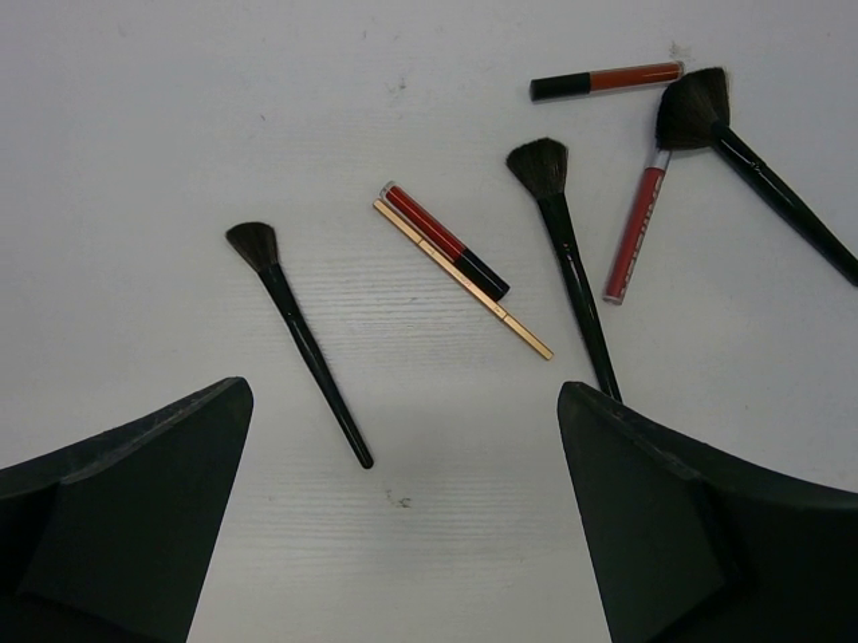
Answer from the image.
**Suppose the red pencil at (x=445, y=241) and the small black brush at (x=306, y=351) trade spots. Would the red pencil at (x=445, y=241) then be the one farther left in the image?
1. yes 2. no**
1.

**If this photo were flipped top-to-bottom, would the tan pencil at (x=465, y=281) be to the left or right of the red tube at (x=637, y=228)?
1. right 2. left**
2.

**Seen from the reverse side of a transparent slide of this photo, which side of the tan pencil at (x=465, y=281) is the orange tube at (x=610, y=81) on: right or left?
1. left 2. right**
1.

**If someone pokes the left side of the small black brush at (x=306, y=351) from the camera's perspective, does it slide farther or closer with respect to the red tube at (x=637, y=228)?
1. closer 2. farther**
1.

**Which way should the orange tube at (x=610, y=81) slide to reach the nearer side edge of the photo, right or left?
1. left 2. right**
2.

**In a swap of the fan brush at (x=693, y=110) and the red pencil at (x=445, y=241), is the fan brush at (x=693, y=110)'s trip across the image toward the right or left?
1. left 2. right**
1.

